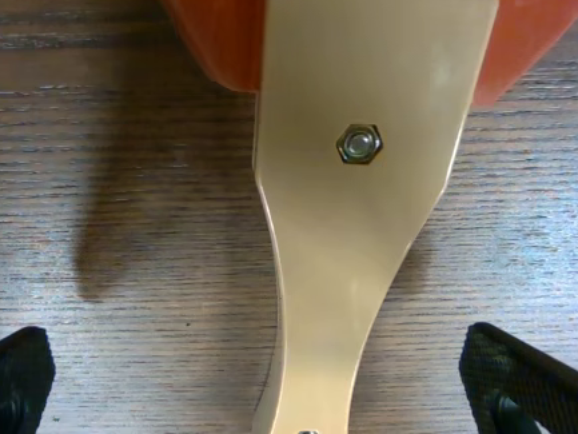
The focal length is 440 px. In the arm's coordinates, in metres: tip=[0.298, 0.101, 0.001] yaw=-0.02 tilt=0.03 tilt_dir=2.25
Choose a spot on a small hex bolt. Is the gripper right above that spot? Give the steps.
Small hex bolt: pixel (358, 144)
Spot straight below the gripper: (257, 307)
Offset right in the picture: about 0.017 m
Offset up in the picture: about 0.048 m
Picture right, in the arm's axes = (cos(yaw), sin(yaw)) = (cos(-0.02), sin(-0.02)) = (1.000, -0.020)
Picture up, in the arm's axes = (-sin(yaw), cos(yaw)) = (0.020, 1.000)
Move = offset right * picture right + offset up * picture up = 0.017 * (1.000, -0.020) + 0.048 * (0.020, 1.000) = (0.018, 0.048) m
Goal = tip + move = (0.298, 0.101) + (0.018, 0.048) = (0.316, 0.149) m
Length of the move = sqrt(0.018^2 + 0.048^2) = 0.051 m
Lined up (within 0.02 m)? 0.051 >= 0.02, so no
